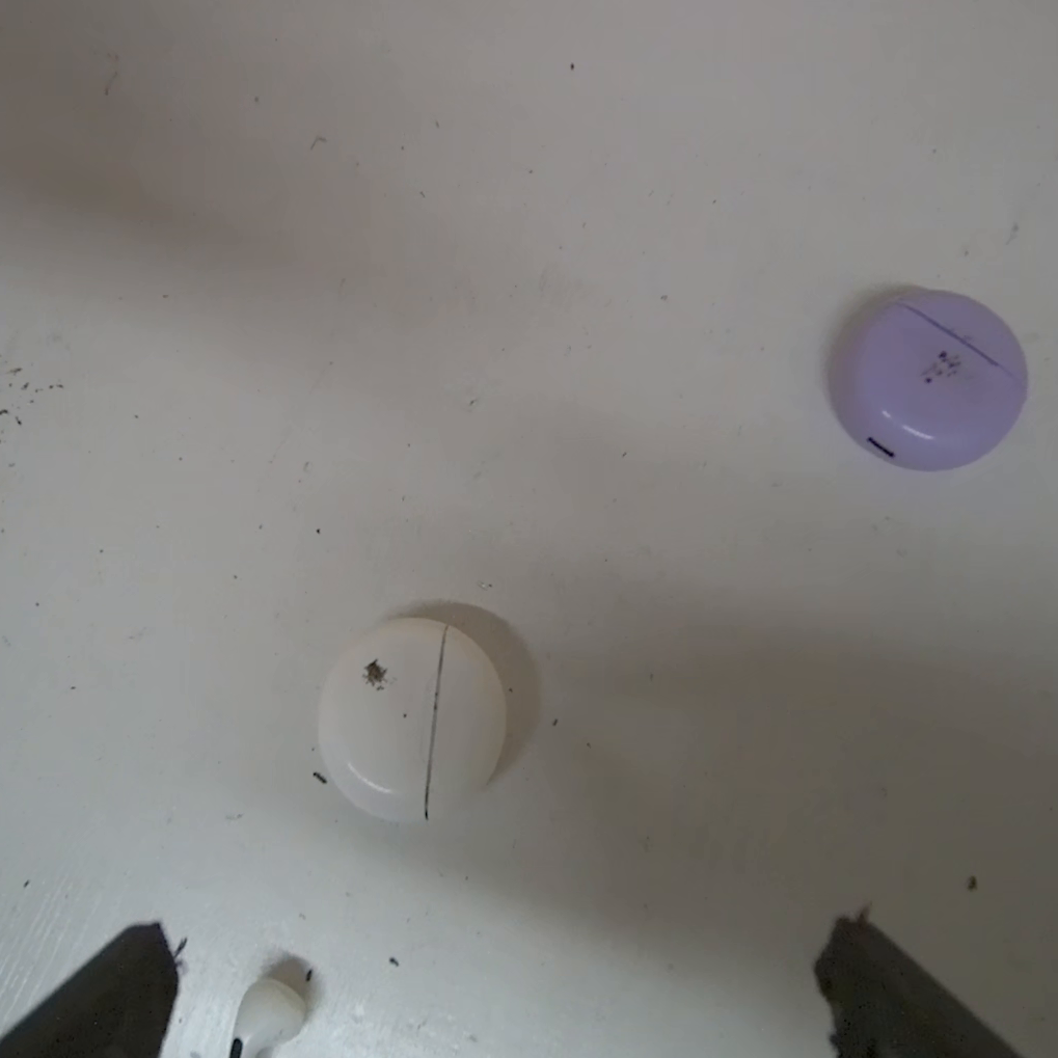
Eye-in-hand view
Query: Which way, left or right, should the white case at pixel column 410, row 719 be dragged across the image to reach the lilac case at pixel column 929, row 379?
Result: right
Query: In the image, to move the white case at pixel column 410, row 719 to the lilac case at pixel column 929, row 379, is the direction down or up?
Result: up
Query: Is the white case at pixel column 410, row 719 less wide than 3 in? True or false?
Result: true
